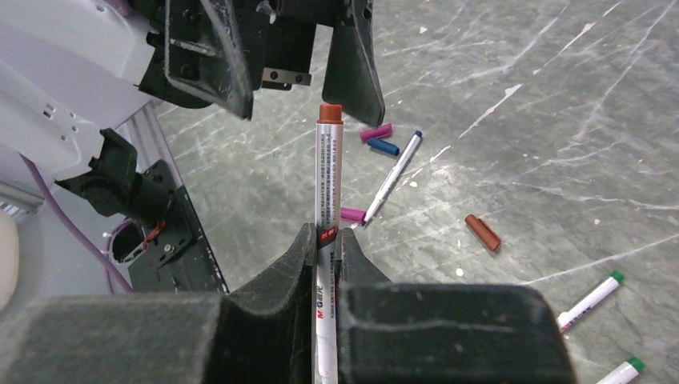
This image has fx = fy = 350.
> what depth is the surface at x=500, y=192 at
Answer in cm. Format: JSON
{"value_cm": 36.1}
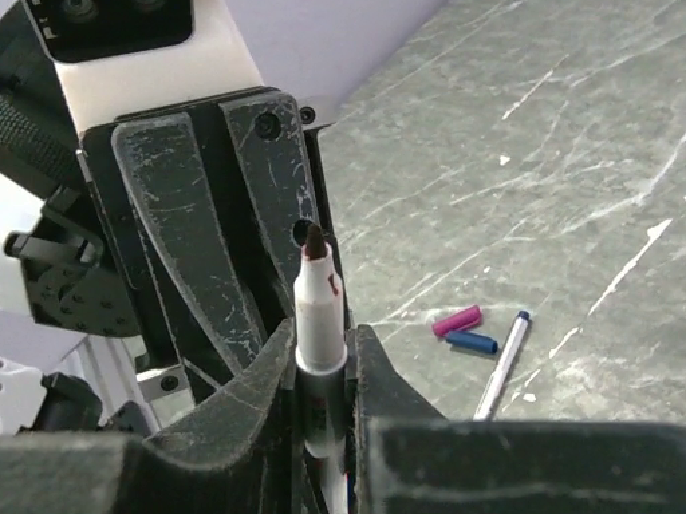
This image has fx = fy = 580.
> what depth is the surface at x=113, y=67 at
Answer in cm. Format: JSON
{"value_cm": 16.9}
